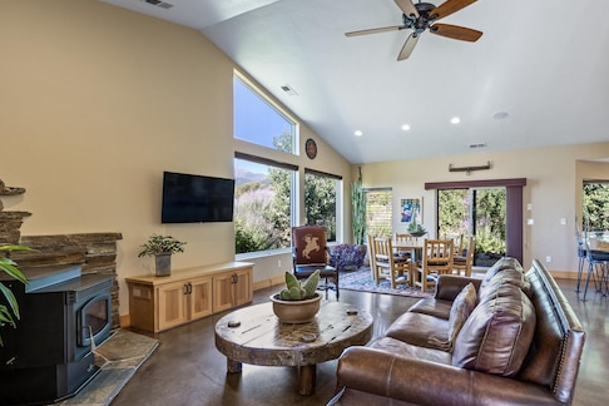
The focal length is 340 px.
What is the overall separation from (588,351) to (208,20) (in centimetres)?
541

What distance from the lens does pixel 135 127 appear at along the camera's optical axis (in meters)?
4.30

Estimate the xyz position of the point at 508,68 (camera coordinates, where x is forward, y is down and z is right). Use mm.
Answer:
(4656, -1895, 2886)

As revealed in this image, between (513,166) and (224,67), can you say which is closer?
(224,67)

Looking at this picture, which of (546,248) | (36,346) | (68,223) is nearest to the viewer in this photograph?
(36,346)

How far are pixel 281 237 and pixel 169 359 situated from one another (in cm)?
377

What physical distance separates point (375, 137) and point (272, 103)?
2.31m

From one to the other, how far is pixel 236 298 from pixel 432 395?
3.81 metres

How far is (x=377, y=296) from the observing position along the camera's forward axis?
507 cm

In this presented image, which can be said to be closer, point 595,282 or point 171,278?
point 171,278

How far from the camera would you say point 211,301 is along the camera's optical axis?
14.6 ft

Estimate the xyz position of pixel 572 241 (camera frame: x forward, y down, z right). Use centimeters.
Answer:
(624, 76, 533)

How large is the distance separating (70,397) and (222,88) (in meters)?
4.19

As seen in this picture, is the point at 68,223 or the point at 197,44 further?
the point at 197,44

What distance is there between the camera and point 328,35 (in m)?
4.55

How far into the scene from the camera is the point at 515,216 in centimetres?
677

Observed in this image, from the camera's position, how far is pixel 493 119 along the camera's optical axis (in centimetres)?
601

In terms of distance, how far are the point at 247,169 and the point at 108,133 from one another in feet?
7.42

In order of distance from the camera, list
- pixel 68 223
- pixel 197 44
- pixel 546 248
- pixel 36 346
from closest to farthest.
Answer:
pixel 36 346, pixel 68 223, pixel 197 44, pixel 546 248

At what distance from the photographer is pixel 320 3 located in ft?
13.3

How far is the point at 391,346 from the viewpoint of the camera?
190 cm

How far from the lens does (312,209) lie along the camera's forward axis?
7.60m

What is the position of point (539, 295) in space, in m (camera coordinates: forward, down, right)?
(1.72, 0.50, 1.29)
